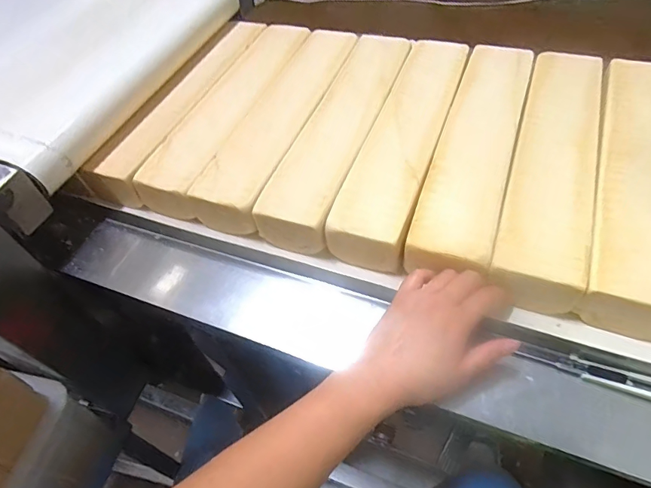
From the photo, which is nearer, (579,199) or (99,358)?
(579,199)

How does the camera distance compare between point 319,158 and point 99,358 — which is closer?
point 319,158

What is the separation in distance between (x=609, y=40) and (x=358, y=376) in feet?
8.323

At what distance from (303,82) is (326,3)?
7.045ft

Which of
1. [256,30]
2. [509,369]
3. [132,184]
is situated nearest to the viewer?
[509,369]

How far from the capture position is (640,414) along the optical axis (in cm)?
33.7

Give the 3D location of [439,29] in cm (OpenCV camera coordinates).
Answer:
(61.7, -115.8, 238.4)

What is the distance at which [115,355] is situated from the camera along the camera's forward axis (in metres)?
0.611

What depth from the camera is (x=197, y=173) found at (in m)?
0.485

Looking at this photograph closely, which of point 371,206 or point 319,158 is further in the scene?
point 319,158

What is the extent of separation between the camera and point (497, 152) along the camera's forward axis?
1.525ft

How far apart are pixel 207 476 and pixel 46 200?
350 millimetres

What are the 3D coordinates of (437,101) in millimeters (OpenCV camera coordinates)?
(133, -170, 524)

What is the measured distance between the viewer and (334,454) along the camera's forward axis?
1.010 feet

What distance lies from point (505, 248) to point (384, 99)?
248mm

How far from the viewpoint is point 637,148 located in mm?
450

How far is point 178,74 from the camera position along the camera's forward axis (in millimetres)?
616

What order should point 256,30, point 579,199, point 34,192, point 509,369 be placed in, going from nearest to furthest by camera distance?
point 509,369 → point 579,199 → point 34,192 → point 256,30

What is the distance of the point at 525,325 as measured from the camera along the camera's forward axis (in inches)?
15.85

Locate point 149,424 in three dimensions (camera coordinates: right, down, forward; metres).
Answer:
(-0.486, 0.498, 1.219)

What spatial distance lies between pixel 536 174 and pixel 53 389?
580mm

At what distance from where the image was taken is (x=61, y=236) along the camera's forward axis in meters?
0.522

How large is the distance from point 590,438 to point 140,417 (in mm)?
1161
